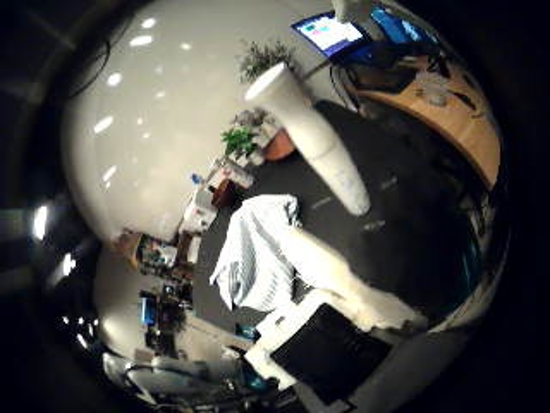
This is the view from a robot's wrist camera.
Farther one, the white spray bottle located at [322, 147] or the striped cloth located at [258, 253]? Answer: the striped cloth
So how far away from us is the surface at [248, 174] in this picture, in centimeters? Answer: 62.2 centimeters
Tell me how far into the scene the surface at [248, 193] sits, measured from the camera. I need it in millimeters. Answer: 624 millimeters
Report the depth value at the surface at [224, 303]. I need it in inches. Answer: 15.4 inches
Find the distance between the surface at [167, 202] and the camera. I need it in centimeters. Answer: 112.9 centimeters
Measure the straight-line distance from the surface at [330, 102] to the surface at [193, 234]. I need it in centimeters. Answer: 185.8 centimeters
